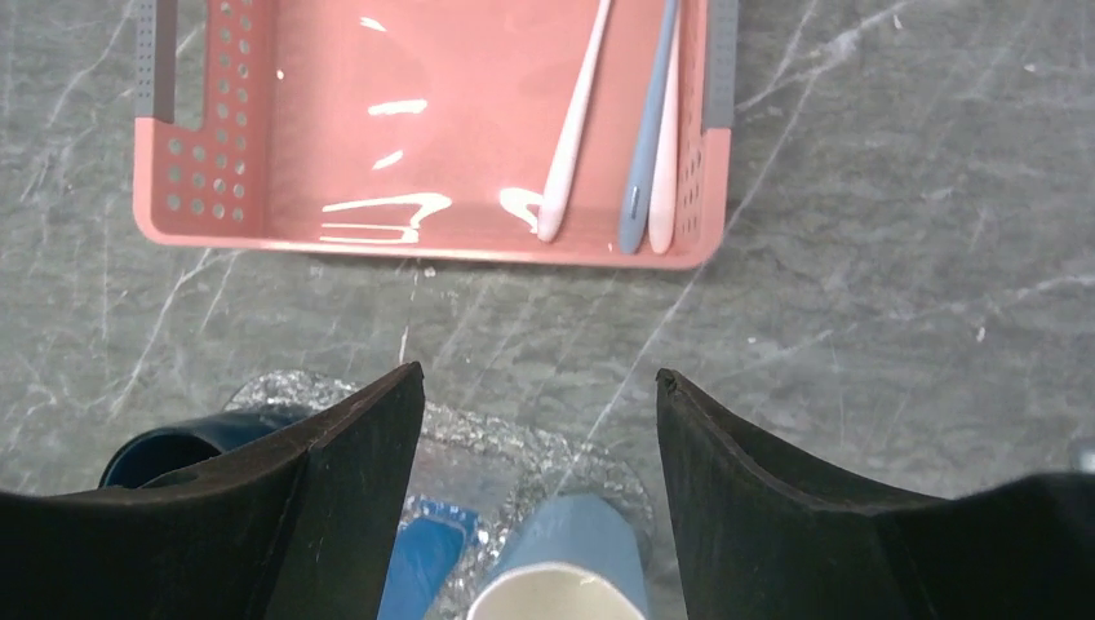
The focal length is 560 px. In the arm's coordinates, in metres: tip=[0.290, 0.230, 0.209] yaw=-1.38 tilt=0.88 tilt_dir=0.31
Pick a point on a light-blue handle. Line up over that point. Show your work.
Light-blue handle: pixel (641, 177)
Going straight down, the gripper lands at: (596, 338)
Error right in the image ≈ 0.028 m
Error up in the image ≈ 0.095 m
Image right, in the arm's axes = (cos(yaw), sin(yaw)) = (cos(-1.38), sin(-1.38)) = (0.190, -0.982)
Image up, in the arm's axes = (-sin(yaw), cos(yaw)) = (0.982, 0.190)
Move = error right * image right + error up * image up = 0.028 * (0.190, -0.982) + 0.095 * (0.982, 0.190) = (0.099, -0.009) m
Target = tip + move = (0.290, 0.230) + (0.099, -0.009) = (0.389, 0.221) m
Distance to move = sqrt(0.099^2 + (-0.009)^2) = 0.099 m
Lined up before the move (within 0.02 m)? 0.099 >= 0.02, so no
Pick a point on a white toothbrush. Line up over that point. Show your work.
White toothbrush: pixel (561, 173)
Going straight down, the gripper lands at: (596, 338)
Error right in the image ≈ -0.020 m
Error up in the image ≈ 0.100 m
Image right, in the arm's axes = (cos(yaw), sin(yaw)) = (cos(-1.38), sin(-1.38)) = (0.190, -0.982)
Image up, in the arm's axes = (-sin(yaw), cos(yaw)) = (0.982, 0.190)
Move = error right * image right + error up * image up = -0.020 * (0.190, -0.982) + 0.100 * (0.982, 0.190) = (0.094, 0.039) m
Target = tip + move = (0.290, 0.230) + (0.094, 0.039) = (0.384, 0.269) m
Distance to move = sqrt(0.094^2 + 0.039^2) = 0.102 m
Lined up before the move (within 0.02 m)? 0.102 >= 0.02, so no
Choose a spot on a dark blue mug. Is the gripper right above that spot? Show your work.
Dark blue mug: pixel (169, 448)
Going straight down, the gripper lands at: (596, 338)
Error right in the image ≈ -0.235 m
Error up in the image ≈ -0.061 m
Image right, in the arm's axes = (cos(yaw), sin(yaw)) = (cos(-1.38), sin(-1.38)) = (0.190, -0.982)
Image up, in the arm's axes = (-sin(yaw), cos(yaw)) = (0.982, 0.190)
Move = error right * image right + error up * image up = -0.235 * (0.190, -0.982) + (-0.061) * (0.982, 0.190) = (-0.105, 0.219) m
Target = tip + move = (0.290, 0.230) + (-0.105, 0.219) = (0.185, 0.449) m
Distance to move = sqrt((-0.105)^2 + 0.219^2) = 0.243 m
Lined up (within 0.02 m)? 0.243 >= 0.02, so no
